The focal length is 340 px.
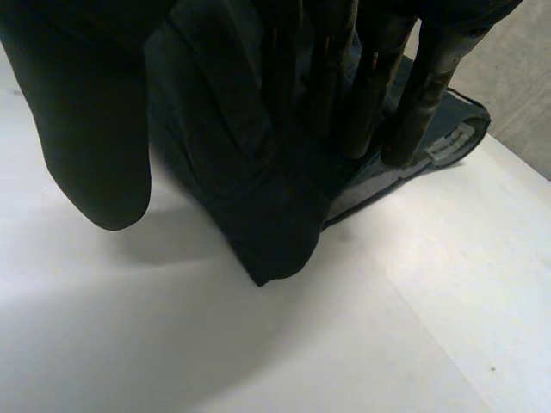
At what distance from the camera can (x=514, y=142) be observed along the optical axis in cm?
57.7

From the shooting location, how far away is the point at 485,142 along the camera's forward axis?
1.764 feet

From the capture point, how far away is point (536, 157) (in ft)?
1.82

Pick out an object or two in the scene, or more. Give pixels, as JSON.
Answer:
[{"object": "shorts", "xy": [258, 197]}]

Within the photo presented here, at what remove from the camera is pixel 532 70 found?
54.9cm

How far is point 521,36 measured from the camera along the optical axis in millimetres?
555

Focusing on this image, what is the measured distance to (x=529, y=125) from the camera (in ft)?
1.83

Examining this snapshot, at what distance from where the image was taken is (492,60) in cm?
58.9
